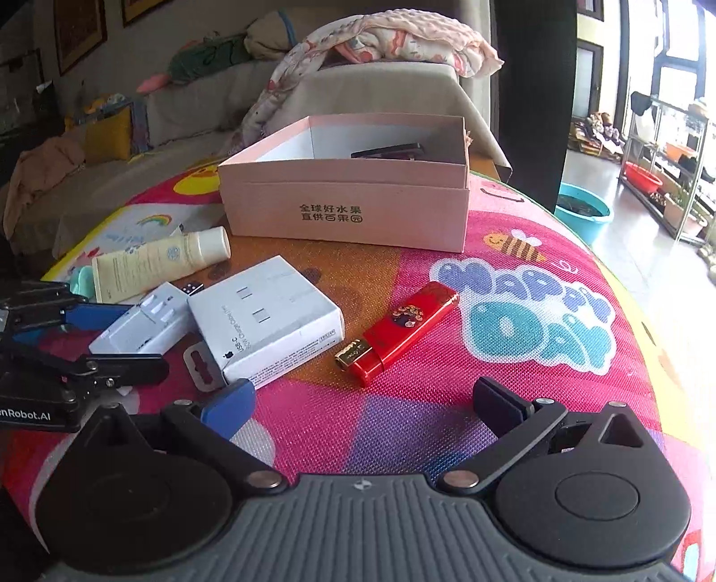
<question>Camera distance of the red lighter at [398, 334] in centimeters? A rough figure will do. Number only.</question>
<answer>17</answer>
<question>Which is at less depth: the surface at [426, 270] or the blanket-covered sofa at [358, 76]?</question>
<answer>surface at [426, 270]</answer>
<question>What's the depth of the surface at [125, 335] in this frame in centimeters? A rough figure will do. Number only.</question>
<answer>17</answer>
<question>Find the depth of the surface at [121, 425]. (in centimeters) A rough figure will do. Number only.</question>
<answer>7</answer>
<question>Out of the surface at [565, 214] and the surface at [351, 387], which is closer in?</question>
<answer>surface at [351, 387]</answer>
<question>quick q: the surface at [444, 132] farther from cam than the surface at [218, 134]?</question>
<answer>No</answer>
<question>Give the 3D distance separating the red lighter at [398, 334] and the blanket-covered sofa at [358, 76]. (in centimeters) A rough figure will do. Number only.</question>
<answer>44</answer>
